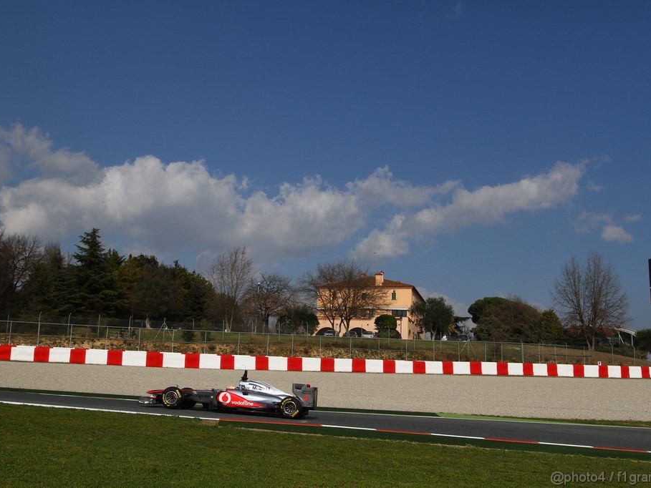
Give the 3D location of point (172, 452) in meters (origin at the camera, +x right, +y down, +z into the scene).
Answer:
(-2.17, 2.96, 8.56)

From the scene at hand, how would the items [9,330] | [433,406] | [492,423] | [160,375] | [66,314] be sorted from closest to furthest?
[492,423] → [433,406] → [160,375] → [9,330] → [66,314]

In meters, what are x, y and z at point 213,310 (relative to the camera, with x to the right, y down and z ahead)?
(-11.94, 7.12, 64.08)

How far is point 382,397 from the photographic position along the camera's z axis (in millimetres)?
18945

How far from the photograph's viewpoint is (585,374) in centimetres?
2971

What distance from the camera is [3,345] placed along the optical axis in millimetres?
23769

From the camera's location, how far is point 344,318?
68.9 metres

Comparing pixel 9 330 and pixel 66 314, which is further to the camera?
pixel 66 314

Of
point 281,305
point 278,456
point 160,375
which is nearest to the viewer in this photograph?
point 278,456

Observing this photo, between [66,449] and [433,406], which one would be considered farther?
[433,406]

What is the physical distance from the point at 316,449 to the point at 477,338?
2123 inches

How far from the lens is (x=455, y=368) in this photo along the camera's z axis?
27.7m

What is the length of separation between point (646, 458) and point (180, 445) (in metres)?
8.19

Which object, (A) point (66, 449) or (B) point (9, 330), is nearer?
(A) point (66, 449)

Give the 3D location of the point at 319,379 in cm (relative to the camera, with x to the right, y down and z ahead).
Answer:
(-24, 509, 2255)

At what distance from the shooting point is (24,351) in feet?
77.9

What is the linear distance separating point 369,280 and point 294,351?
121 ft

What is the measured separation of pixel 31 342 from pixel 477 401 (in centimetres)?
2414

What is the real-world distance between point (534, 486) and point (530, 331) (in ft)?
194

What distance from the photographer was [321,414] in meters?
15.2

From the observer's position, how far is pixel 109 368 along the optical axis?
74.5 feet

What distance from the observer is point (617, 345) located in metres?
56.8

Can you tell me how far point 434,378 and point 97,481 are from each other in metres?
20.0
